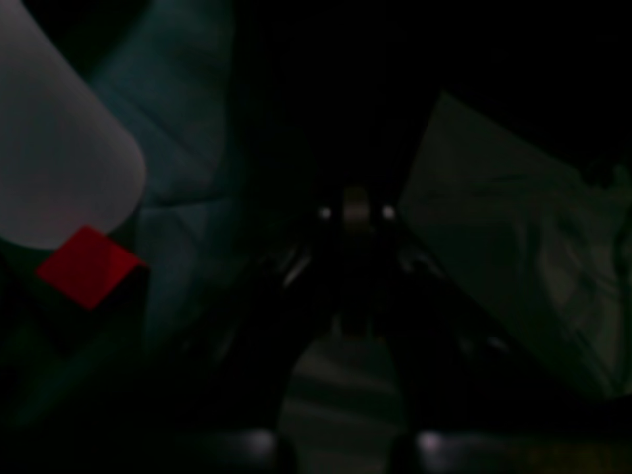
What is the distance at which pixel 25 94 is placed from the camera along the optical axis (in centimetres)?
13.2

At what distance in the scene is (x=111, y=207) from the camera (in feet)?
0.681

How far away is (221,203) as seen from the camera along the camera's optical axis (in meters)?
0.227

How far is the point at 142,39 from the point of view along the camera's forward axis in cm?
24.0

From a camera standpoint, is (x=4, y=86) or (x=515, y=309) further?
(x=515, y=309)

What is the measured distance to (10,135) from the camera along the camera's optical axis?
0.135 metres

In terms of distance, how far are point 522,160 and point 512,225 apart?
0.054 meters

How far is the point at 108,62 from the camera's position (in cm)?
23.8

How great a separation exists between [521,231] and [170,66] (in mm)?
269

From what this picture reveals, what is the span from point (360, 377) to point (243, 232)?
0.372ft

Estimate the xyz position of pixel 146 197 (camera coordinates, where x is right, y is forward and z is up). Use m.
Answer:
(-0.101, 0.226, 0.024)

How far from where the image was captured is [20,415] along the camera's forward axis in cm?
19.0

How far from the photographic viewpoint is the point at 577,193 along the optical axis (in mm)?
268

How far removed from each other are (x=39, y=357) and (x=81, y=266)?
0.057 metres

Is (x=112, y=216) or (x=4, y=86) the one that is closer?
(x=4, y=86)

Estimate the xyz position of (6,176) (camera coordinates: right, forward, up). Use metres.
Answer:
(-0.116, 0.146, 0.023)

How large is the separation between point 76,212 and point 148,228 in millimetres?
39

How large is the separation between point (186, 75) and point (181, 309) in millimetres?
148

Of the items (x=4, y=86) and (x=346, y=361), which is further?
(x=346, y=361)

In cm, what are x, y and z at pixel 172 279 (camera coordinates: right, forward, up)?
(-8.2, 21.4, -2.4)

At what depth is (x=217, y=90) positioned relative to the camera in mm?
238
